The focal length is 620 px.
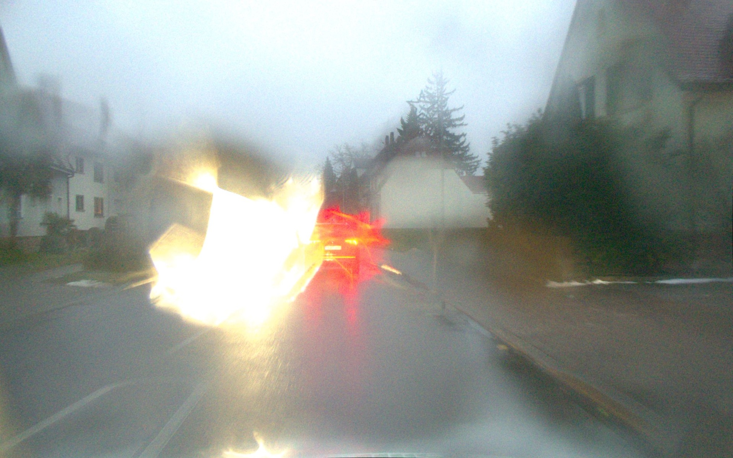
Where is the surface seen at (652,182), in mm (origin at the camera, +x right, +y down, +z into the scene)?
(6477, -937, 14245)

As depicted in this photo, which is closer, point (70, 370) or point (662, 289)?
point (70, 370)

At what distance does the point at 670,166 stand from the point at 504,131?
415 cm

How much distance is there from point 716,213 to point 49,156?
23.2m

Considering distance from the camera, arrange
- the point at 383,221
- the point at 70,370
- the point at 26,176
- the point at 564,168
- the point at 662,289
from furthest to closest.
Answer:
the point at 383,221 > the point at 26,176 > the point at 564,168 > the point at 662,289 > the point at 70,370

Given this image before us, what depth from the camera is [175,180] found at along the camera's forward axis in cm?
3212

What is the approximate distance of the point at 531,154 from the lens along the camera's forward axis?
1612 centimetres

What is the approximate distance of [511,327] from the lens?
9.24 meters

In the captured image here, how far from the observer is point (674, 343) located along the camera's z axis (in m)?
7.43

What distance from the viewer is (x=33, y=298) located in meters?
14.0

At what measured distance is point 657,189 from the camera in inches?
560

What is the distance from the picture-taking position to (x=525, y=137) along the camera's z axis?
16.2 metres

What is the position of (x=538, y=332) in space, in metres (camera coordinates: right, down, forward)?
(2.34, 1.45, 8.73)

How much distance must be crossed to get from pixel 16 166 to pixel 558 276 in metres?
20.0

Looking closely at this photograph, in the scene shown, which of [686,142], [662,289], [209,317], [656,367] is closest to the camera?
[656,367]

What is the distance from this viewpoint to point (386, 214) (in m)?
62.0

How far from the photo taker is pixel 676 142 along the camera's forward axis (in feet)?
56.8

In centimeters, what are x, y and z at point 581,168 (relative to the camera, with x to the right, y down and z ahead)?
(502, -130, 1481)

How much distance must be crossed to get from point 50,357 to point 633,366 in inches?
275

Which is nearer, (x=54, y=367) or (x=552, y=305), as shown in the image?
(x=54, y=367)

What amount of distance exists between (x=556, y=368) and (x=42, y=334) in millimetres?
7706

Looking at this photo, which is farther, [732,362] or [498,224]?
[498,224]

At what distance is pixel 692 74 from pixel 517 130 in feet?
16.6
